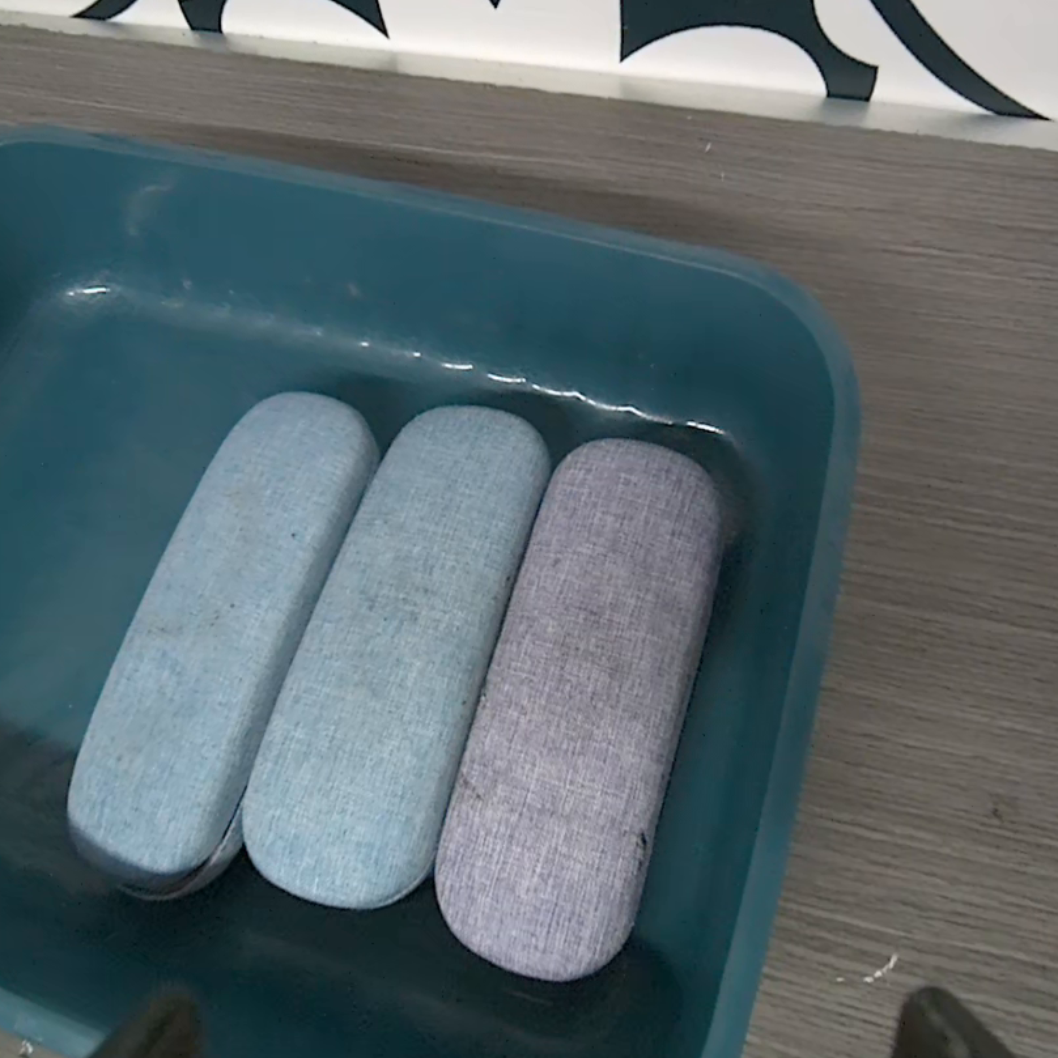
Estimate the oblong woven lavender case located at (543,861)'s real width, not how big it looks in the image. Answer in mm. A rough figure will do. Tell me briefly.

57 mm or so.

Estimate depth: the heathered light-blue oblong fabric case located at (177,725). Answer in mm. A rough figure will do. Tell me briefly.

Depth: 269 mm.

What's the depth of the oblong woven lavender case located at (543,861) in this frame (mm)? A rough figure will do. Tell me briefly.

242 mm.

